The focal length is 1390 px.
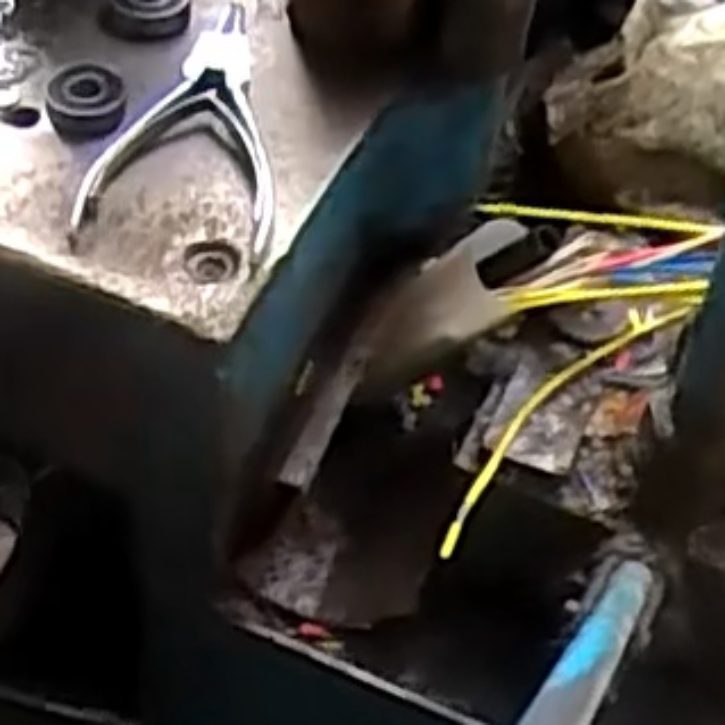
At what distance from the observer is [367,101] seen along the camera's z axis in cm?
55.7

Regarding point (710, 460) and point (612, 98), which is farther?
point (612, 98)

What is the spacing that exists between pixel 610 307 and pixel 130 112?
0.214 meters

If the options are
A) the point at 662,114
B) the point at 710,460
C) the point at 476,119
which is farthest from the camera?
the point at 662,114

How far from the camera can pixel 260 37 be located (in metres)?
0.561

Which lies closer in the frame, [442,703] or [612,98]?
[442,703]

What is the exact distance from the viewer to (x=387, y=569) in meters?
0.605

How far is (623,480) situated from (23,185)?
0.254 metres

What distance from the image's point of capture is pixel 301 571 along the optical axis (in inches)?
24.17

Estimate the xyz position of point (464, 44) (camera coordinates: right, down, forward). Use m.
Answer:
(0.040, -0.125, 0.545)

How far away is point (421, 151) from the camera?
1.880ft

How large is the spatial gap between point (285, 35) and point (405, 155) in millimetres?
72

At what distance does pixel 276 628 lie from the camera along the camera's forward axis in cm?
59.7

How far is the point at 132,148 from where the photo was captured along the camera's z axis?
50.4cm

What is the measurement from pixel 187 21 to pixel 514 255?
0.172 m

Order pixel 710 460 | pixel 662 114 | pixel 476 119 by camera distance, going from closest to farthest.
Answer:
pixel 710 460 → pixel 476 119 → pixel 662 114

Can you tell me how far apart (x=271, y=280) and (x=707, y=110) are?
0.262 metres

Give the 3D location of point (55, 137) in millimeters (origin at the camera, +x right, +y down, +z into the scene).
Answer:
(-116, -85, 515)

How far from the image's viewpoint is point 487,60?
0.551m

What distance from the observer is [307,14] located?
56.2cm

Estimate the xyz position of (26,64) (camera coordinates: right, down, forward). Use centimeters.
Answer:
(-13.4, -11.8, 53.9)

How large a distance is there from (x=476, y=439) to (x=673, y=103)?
20.2 cm
